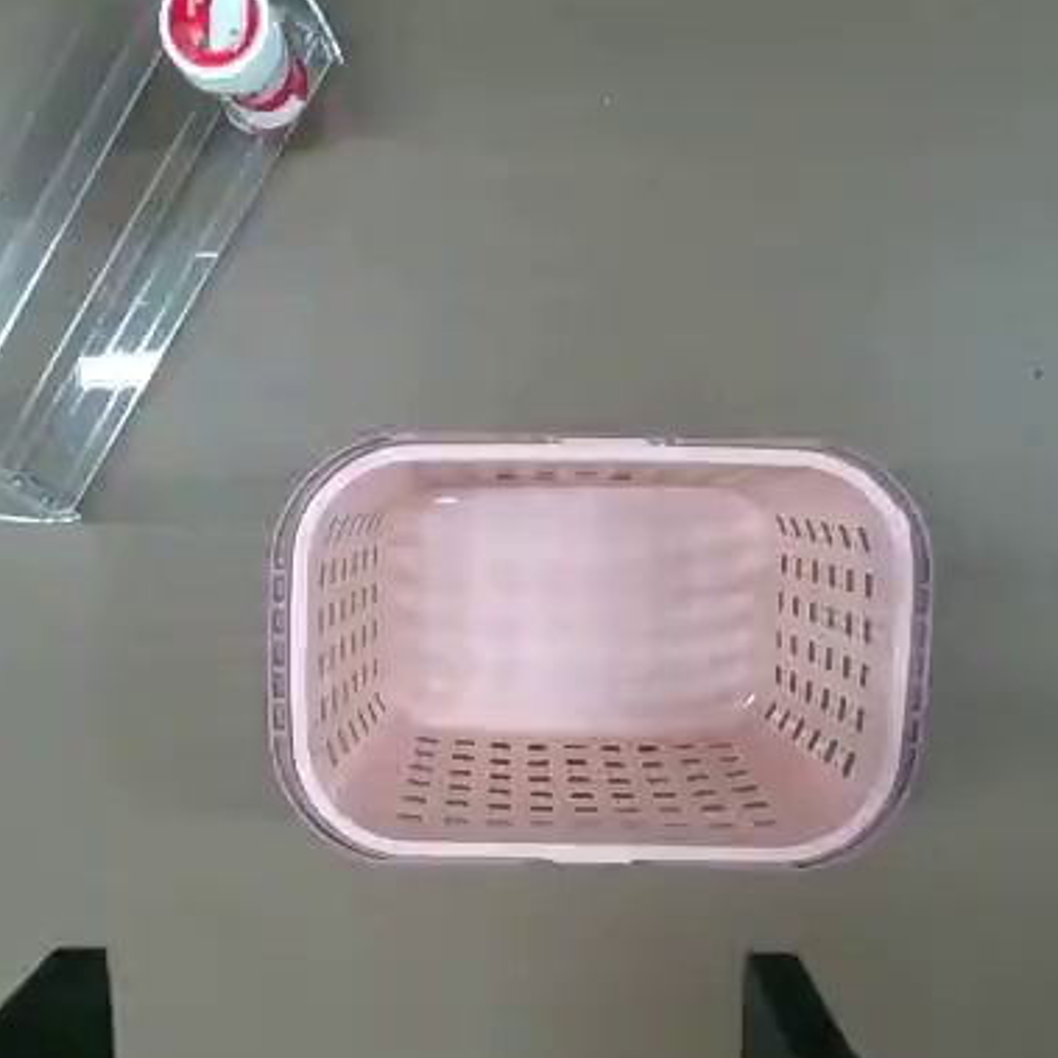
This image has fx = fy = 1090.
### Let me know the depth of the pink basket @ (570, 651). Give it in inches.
about 26 inches

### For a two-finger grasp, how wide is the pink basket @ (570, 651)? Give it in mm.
about 197 millimeters

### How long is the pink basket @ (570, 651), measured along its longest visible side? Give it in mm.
about 299 millimeters

